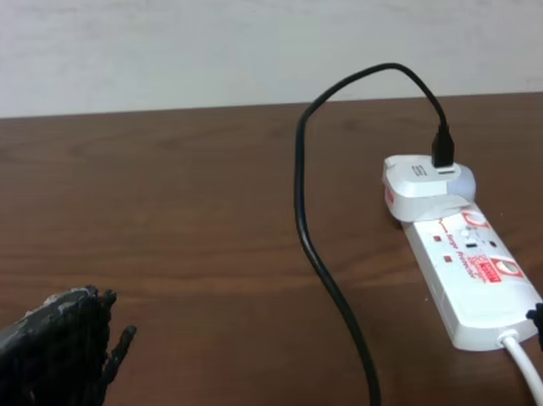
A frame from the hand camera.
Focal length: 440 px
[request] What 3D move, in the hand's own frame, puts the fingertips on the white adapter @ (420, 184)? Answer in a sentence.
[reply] In the end effector's own frame, reaching the white adapter @ (420, 184) takes a move of 3.1 inches right, 3.2 inches down and 9.1 inches forward.
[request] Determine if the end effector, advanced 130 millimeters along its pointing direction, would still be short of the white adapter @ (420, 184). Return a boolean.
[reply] True
